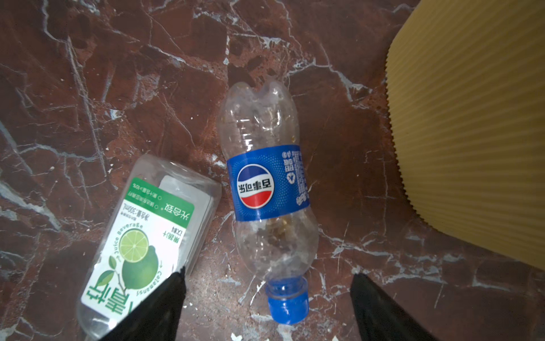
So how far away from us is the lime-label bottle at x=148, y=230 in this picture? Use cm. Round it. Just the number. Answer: 14
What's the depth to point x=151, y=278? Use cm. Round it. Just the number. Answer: 14
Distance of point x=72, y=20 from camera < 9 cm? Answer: no
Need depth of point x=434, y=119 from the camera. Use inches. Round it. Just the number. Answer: 5
